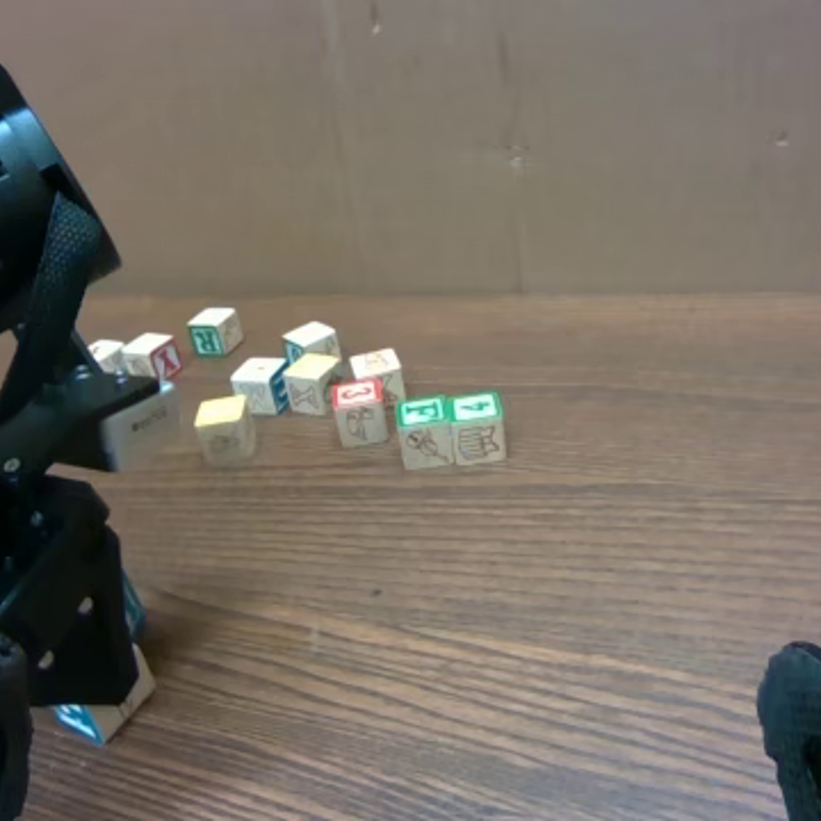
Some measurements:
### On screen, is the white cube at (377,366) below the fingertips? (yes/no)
no

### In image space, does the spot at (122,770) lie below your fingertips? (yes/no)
yes

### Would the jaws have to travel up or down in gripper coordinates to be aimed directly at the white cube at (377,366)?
down

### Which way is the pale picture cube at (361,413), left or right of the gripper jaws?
left

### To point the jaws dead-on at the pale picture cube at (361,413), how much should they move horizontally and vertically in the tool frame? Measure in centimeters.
left: 3.4 and down: 12.2

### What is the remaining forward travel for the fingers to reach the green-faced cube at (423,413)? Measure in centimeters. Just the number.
31.9

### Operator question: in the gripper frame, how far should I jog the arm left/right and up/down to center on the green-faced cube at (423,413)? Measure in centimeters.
right: 0.3 and down: 11.1

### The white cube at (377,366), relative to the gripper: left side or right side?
left

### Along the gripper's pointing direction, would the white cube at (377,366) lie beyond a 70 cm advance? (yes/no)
no

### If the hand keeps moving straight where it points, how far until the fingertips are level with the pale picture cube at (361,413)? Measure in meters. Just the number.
0.342

